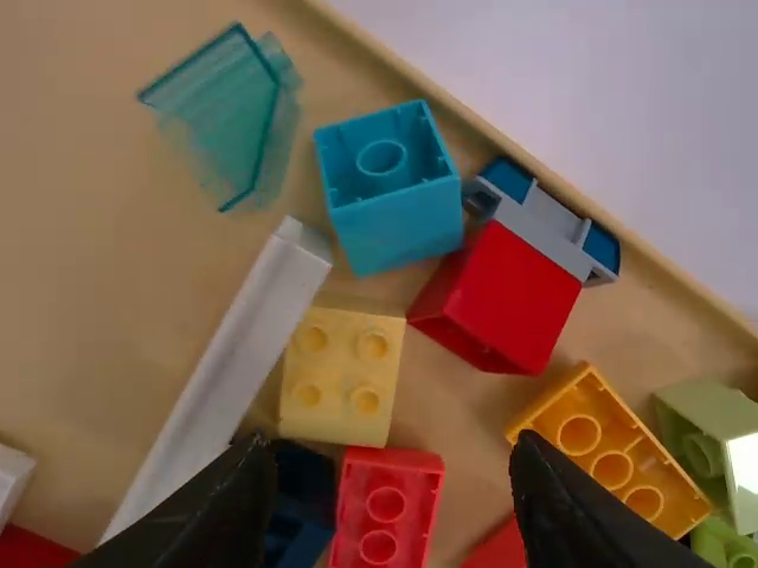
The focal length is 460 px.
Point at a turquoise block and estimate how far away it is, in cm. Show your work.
Position in the image: (397, 226)
Opposite edges: (370, 113), (412, 261)
Apparent size = √((412 − 370)² + (261 − 113)²) = 154 px
Actual size ≈ 4.2 cm
Depth = focal length × actual size / apparent size = 460 × 4.2 / 154 = 12.5 cm
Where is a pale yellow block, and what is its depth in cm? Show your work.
Position in the image: (341, 376)
Opposite edges: (326, 443), (348, 296)
Apparent size = √((348 − 326)² + (443 − 296)²) = 149 px
Actual size ≈ 4.5 cm
Depth = focal length × actual size / apparent size = 460 × 4.5 / 149 = 13.9 cm
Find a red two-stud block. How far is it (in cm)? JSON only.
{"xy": [385, 509], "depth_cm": 14.8}
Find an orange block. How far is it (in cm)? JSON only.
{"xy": [608, 449], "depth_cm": 13.7}
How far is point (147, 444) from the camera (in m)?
0.155
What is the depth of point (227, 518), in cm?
7.0
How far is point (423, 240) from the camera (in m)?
0.124
